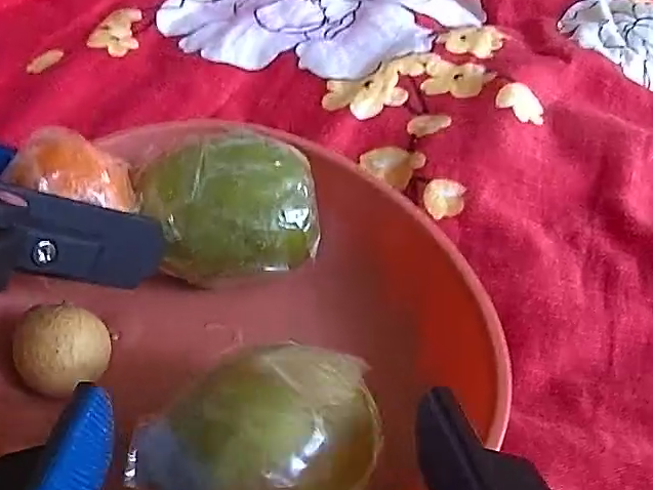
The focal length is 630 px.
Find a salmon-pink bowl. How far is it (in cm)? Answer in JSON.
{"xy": [435, 305], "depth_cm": 15.5}
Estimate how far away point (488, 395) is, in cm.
13.0
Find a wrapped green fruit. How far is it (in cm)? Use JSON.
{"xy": [230, 213], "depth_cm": 16.4}
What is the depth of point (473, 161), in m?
0.20
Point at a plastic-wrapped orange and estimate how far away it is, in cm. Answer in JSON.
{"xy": [66, 172], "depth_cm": 14.7}
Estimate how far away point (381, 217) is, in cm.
17.3
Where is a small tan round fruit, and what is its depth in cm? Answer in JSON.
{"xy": [63, 349], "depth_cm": 14.9}
